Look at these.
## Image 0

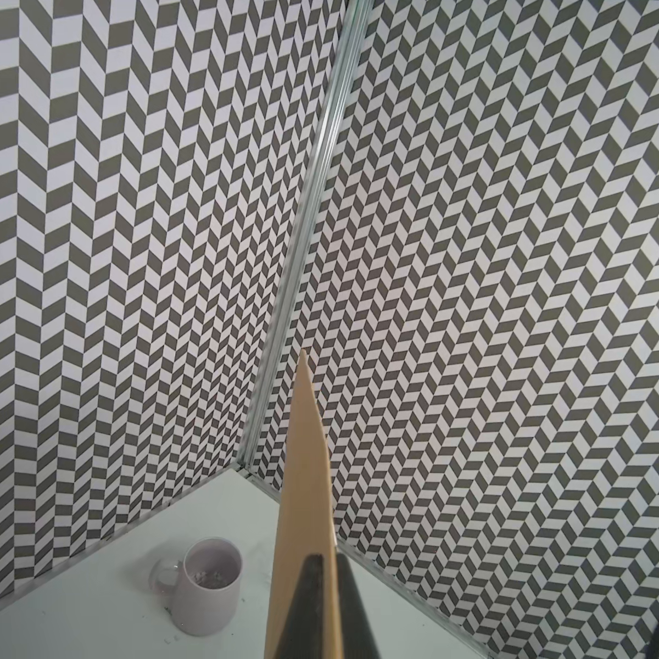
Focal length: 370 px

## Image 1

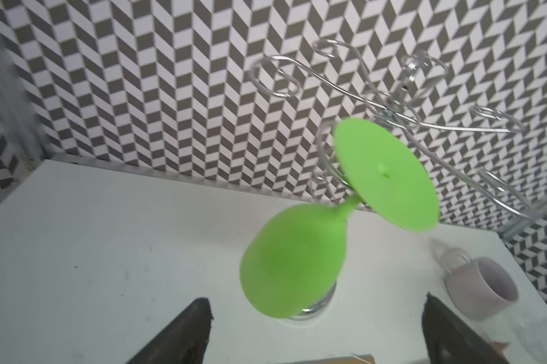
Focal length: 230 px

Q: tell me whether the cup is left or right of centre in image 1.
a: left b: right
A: b
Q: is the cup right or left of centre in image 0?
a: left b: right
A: a
